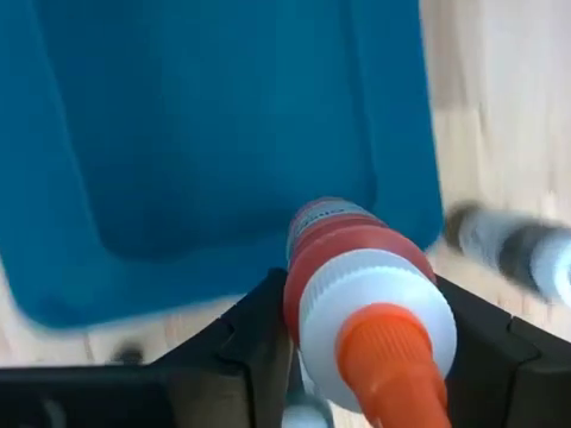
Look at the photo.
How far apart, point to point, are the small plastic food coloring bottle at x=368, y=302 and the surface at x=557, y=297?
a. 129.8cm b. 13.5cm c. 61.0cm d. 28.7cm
b
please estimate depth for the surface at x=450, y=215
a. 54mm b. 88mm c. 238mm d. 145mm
c
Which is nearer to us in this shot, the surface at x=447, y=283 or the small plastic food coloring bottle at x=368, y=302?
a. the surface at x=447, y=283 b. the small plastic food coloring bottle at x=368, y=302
b
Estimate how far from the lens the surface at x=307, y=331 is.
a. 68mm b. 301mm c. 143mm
a
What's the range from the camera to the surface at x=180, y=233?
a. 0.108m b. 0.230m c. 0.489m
b
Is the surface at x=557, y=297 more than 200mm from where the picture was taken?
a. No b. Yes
a
